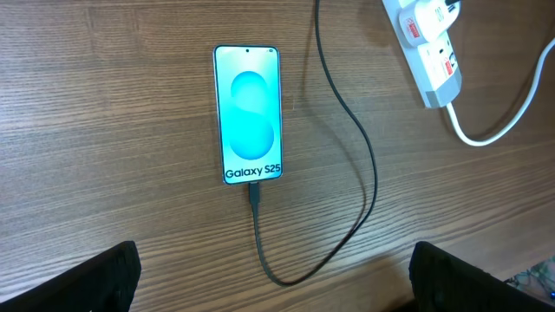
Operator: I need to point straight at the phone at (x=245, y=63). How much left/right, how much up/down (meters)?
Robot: In the plane at right angles to the fingers, the tool must move to align with the phone by 0.033 m to the left and 0.030 m up.
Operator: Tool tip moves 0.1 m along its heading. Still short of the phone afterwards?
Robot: yes
